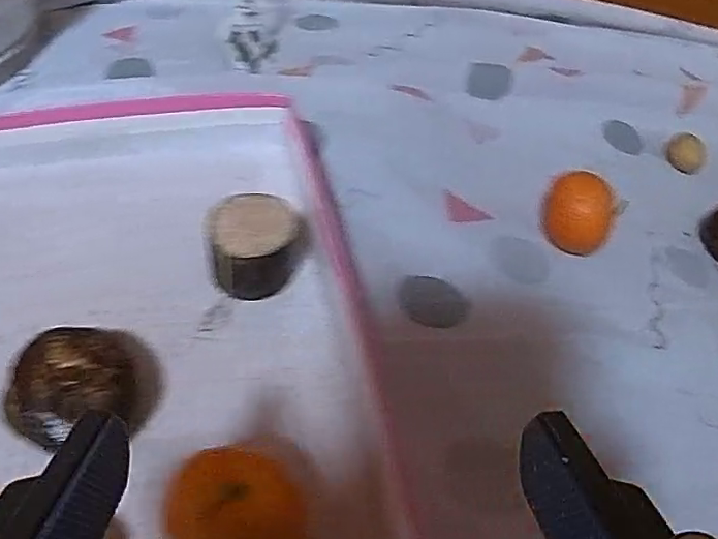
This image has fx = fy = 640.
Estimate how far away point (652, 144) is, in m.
0.385
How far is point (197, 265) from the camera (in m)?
0.262
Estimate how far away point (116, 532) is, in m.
0.178
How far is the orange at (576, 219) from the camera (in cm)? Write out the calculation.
Physical span ~ 4.1 cm
Endpoints: (570, 254), (587, 170)
Span in the image = sqrt((587 - 570)**2 + (254 - 170)**2) = 86 px
Depth = focal length * physical span / span in the image = 640 * 4.1 / 86 = 30.5 cm
